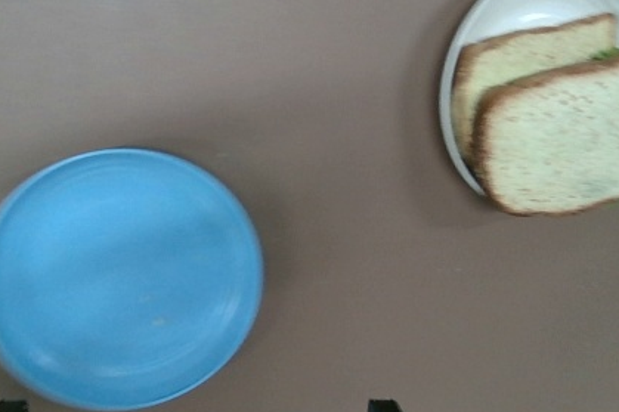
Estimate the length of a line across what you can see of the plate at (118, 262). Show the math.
Actual size ≈ 19.8 cm
Opposite edges: (117, 149), (117, 409)
Apparent size = 409 − 149 = 260 px
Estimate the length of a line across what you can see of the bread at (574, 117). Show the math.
Actual size ≈ 10.7 cm
Opposite edges: (565, 67), (590, 205)
Apparent size = √((590 − 565)² + (205 − 67)²) = 140 px
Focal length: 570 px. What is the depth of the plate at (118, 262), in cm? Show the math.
Depth = focal length × actual size ÷ apparent size = 570 × 19.8 ÷ 260 = 43.4 cm
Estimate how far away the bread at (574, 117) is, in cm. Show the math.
Depth = focal length × actual size ÷ apparent size = 570 × 10.7 ÷ 140 = 43.6 cm
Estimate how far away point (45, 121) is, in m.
0.396
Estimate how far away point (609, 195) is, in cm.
43.0
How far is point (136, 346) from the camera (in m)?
0.438
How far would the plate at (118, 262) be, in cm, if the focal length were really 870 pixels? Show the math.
Depth = focal length × actual size ÷ apparent size = 870 × 19.8 ÷ 260 = 66.3 cm
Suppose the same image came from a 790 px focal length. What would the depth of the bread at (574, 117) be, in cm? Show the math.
Depth = focal length × actual size ÷ apparent size = 790 × 10.7 ÷ 140 = 60.4 cm
